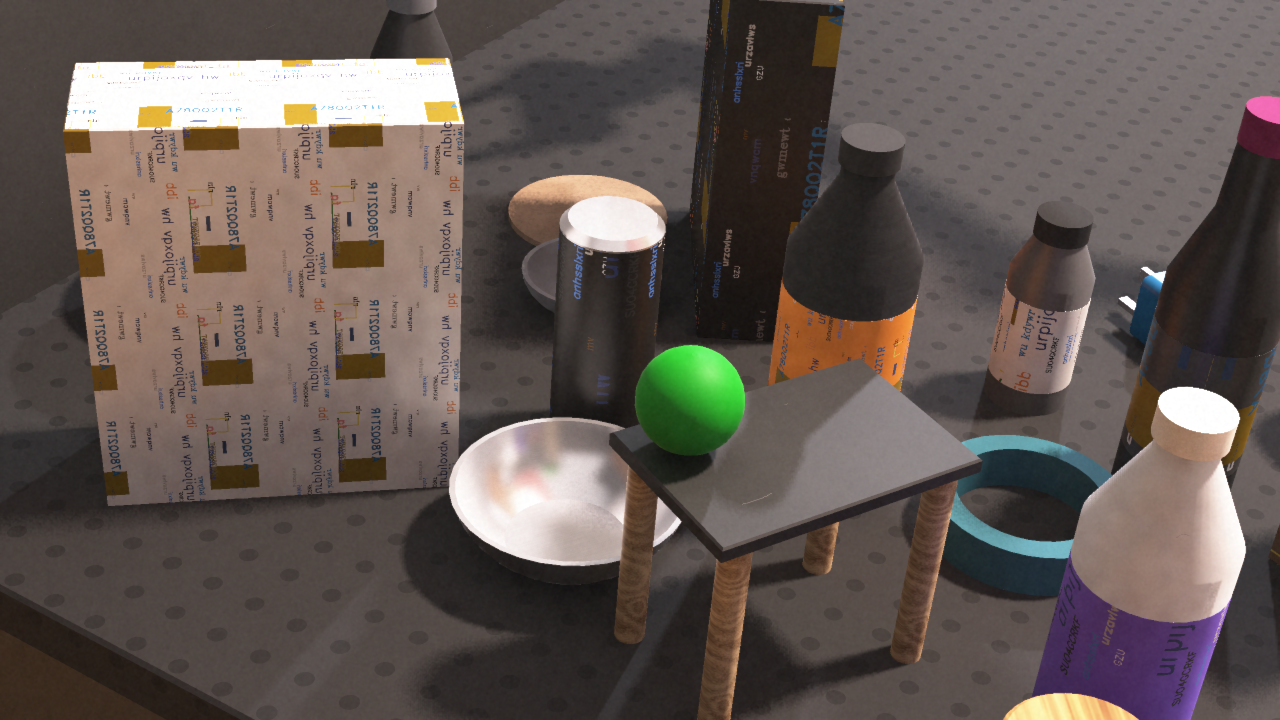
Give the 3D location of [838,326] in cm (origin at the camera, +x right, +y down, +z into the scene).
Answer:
(9.5, -1.6, 85.3)

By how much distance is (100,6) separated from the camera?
1.005 m

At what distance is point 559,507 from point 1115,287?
430 millimetres

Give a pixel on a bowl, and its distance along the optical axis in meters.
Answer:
(549, 499), 0.906 meters

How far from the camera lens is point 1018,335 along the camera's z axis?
0.984 metres

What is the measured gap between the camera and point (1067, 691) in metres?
0.731

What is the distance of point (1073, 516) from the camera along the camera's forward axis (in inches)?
36.70

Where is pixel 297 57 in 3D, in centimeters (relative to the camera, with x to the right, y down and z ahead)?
(-22.6, -19.9, 117.7)

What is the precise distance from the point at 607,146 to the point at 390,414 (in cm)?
41.6

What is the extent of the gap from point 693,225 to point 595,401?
24.5 cm

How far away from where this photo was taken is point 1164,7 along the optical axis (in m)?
1.538

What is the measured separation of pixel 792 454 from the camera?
0.765 metres

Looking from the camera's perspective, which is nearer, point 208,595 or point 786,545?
point 208,595

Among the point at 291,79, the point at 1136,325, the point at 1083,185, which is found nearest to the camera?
the point at 291,79

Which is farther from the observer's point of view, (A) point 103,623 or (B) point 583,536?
(B) point 583,536

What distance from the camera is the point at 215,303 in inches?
32.67

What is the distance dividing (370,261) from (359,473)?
12.4cm

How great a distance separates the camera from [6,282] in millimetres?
1014
